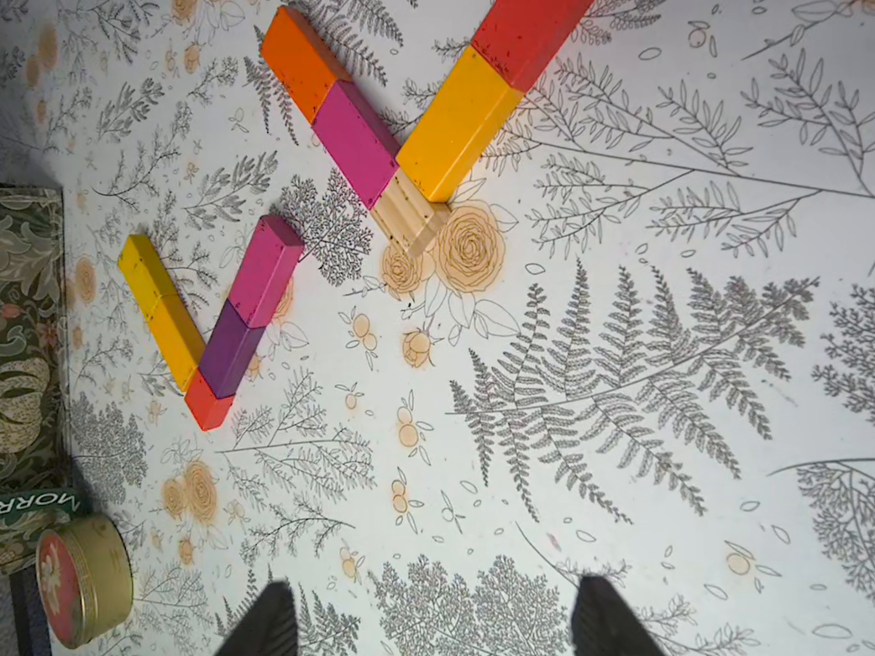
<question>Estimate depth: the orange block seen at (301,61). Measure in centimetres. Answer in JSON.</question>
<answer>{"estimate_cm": 30.4}</answer>
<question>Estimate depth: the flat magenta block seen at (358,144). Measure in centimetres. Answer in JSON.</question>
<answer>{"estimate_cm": 28.5}</answer>
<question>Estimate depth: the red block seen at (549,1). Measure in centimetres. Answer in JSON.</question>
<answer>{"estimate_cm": 22.3}</answer>
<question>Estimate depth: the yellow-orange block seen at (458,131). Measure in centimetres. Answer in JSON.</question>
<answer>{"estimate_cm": 25.1}</answer>
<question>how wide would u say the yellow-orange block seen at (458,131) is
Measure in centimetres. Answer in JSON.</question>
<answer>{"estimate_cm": 3.2}</answer>
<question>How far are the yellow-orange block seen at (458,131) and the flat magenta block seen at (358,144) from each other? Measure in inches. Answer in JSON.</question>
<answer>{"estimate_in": 2.4}</answer>
